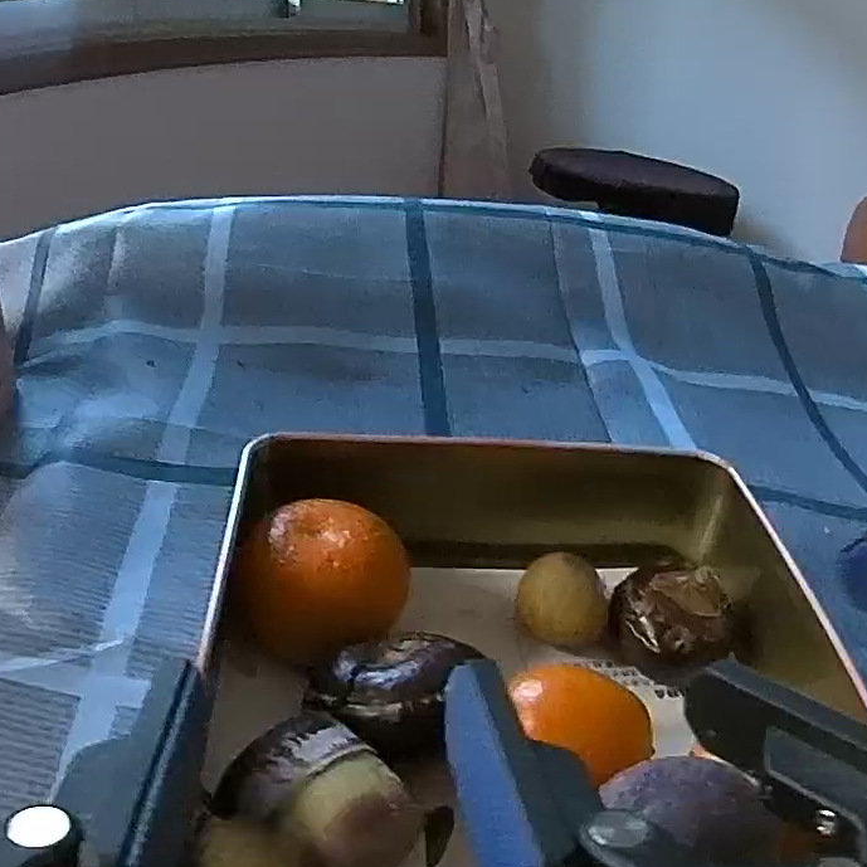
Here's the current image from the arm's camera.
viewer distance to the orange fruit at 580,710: 15.8 centimeters.
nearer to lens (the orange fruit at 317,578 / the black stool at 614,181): The orange fruit.
